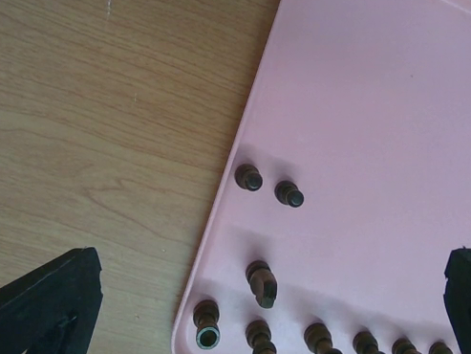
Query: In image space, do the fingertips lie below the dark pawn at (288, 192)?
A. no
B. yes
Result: B
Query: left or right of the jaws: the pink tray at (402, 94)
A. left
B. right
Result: B
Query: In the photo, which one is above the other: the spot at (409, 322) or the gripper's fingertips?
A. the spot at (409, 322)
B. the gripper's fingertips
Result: B
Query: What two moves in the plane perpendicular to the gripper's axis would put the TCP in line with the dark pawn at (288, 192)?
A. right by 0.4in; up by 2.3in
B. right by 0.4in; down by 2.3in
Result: B
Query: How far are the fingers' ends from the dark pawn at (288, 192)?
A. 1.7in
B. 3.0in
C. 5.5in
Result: C
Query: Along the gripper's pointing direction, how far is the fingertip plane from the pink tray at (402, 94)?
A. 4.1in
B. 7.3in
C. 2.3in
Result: B
